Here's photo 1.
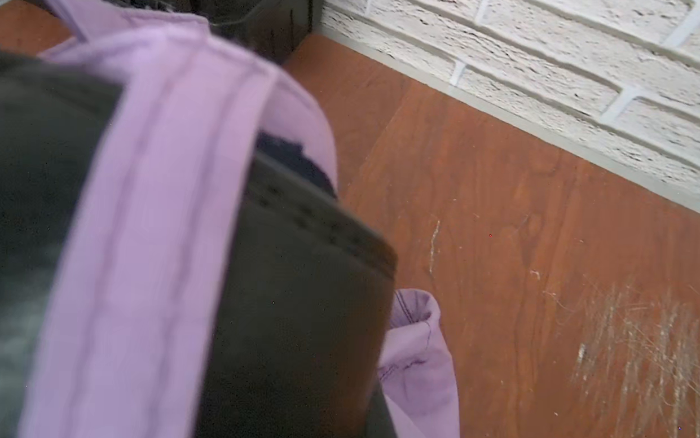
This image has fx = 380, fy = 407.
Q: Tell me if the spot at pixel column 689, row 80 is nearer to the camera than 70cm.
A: Yep.
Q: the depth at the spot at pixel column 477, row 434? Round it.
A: 30cm.
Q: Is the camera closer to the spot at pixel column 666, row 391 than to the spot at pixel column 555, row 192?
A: Yep.
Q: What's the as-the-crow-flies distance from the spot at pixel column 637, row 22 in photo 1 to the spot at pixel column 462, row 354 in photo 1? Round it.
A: 32cm.
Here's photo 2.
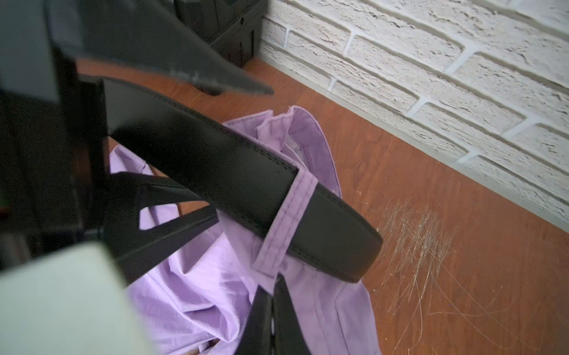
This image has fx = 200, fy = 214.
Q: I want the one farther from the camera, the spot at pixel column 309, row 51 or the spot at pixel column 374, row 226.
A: The spot at pixel column 309, row 51.
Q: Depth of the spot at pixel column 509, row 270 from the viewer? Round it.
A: 33cm.
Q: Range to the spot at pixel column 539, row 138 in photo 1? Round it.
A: 45cm.
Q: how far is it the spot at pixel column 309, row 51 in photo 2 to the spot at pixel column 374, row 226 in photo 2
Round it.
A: 35cm.
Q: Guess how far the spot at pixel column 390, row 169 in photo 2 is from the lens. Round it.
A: 38cm.
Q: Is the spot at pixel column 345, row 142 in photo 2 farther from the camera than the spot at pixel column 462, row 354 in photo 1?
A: Yep.
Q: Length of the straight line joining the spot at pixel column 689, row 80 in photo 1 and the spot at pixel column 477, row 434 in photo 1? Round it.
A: 36cm.
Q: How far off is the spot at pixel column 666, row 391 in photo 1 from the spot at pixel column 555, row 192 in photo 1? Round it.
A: 18cm.
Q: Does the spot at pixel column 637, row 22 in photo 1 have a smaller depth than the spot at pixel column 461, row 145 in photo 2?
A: Yep.
